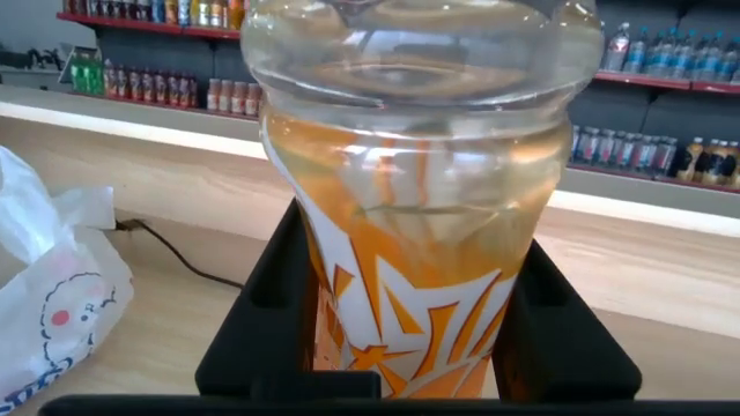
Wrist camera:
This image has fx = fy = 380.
nearer the camera, the spot at pixel x=688, y=94 or the spot at pixel x=598, y=306:
spot at pixel x=598, y=306
extra camera distance the spot at pixel x=694, y=162 compared to the spot at pixel x=69, y=156 (metres):
0.96
the spot at pixel x=139, y=93 depth from viewpoint (metres):
1.92
the spot at pixel x=660, y=170 observed depth (metres):
1.58
